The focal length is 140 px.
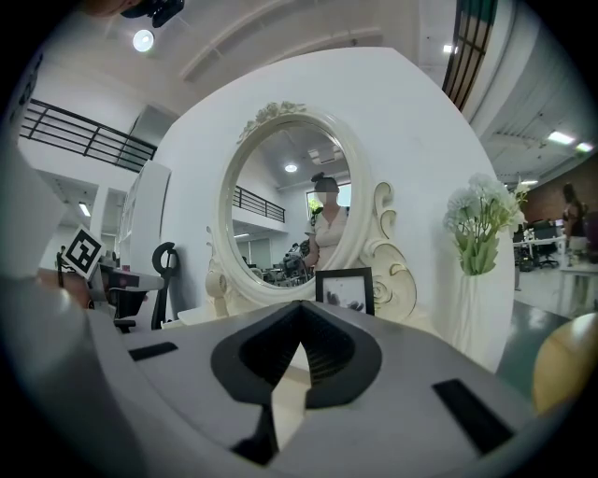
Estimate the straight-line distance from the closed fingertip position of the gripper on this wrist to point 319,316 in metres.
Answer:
0.030

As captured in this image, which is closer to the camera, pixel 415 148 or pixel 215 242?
pixel 415 148

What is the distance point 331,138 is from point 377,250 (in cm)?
33.5

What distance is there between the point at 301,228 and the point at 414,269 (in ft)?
0.959

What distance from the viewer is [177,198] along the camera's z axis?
2.742 ft

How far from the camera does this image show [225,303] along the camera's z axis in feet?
1.236

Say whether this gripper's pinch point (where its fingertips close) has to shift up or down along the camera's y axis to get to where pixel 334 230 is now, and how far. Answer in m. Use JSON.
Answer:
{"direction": "up", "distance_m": 0.064}

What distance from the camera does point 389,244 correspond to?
0.868 ft

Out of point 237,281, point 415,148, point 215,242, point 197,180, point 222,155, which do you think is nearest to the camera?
point 415,148

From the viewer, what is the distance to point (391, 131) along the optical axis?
0.302 meters

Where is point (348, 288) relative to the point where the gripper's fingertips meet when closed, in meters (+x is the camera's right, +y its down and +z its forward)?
(0.100, 0.054, 0.152)

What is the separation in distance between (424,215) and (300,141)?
1.392 ft

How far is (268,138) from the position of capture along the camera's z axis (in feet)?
1.601

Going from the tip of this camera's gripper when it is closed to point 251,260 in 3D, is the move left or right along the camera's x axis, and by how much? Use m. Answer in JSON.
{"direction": "left", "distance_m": 0.154}

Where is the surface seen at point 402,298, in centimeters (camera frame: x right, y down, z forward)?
(20.7, 13.1, 24.0)

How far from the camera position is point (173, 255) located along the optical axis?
68.5 centimetres

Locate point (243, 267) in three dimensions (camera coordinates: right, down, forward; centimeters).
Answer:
(-19.4, 11.1, 44.7)

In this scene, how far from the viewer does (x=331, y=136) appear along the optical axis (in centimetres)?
35.9

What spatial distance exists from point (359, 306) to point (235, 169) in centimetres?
62.1

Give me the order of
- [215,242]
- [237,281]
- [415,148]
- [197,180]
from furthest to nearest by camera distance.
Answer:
[197,180] → [215,242] → [237,281] → [415,148]

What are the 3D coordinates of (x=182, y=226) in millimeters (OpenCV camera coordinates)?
(-737, -50, 727)

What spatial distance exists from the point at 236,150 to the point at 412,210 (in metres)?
0.629

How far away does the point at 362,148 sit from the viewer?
0.998 feet

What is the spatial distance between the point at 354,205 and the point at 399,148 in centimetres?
20.9

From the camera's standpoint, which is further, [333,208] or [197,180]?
[197,180]

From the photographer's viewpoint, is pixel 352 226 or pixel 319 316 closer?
pixel 319 316

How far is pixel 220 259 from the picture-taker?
1.495 feet
